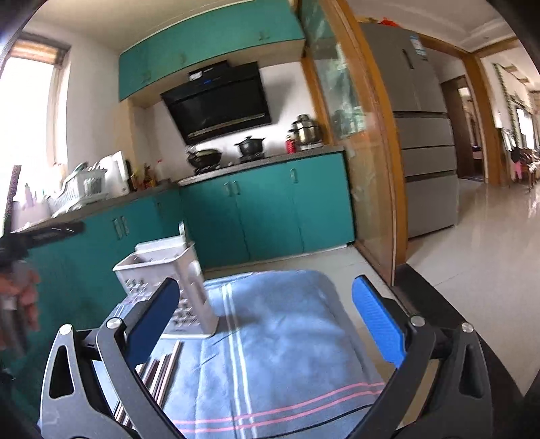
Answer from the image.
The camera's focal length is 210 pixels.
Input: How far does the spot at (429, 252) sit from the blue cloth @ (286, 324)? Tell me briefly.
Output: Roughly 1.39 m.
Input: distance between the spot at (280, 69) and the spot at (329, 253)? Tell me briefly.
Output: My estimate is 1.81 m.
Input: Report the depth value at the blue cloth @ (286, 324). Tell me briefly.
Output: 0.30 m or so.
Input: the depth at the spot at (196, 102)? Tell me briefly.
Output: That's 1.55 m.
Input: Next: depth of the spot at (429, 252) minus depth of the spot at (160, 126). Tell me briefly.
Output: -0.72 m.
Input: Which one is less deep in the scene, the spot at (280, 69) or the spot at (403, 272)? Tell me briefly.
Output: The spot at (403, 272) is closer.
